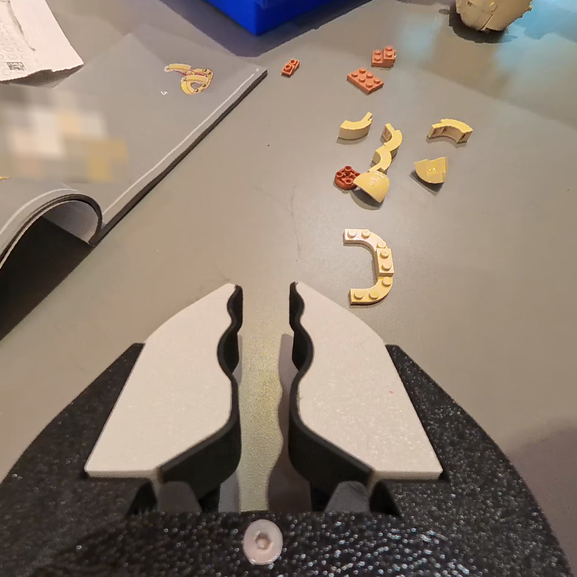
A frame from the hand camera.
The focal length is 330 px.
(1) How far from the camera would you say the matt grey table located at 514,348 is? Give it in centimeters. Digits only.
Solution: 17.4
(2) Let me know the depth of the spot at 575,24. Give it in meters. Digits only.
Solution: 0.327
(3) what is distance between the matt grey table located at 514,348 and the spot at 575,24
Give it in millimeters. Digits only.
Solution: 328
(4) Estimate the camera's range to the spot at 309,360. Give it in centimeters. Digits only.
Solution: 8.8
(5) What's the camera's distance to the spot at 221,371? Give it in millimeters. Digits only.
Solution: 82
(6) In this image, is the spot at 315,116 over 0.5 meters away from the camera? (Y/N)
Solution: N.
